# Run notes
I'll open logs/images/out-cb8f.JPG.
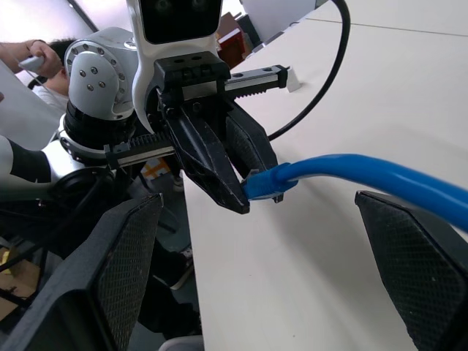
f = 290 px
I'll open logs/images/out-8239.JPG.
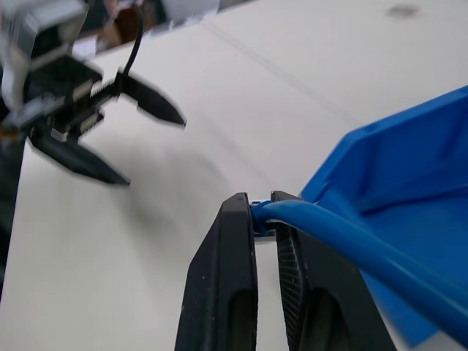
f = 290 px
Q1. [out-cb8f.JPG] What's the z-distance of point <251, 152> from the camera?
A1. approximately 13.0 centimeters

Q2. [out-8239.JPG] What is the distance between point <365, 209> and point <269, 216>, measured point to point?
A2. approximately 18.1 centimeters

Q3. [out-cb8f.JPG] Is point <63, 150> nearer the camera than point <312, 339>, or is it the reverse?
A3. point <312, 339>

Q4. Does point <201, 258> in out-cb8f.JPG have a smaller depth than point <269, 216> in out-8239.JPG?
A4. no

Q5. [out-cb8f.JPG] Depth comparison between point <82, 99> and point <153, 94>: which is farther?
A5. point <82, 99>

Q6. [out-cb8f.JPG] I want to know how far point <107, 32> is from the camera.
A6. approximately 22.2 centimeters

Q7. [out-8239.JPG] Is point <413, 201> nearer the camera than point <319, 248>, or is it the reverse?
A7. point <319, 248>

